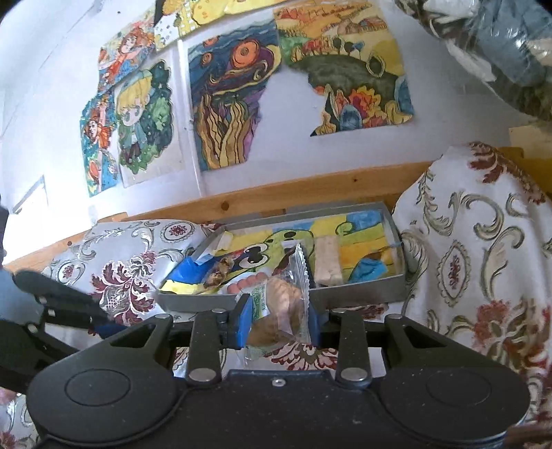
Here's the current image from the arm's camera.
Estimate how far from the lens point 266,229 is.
21.4 inches, roughly.
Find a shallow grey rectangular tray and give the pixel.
358,293
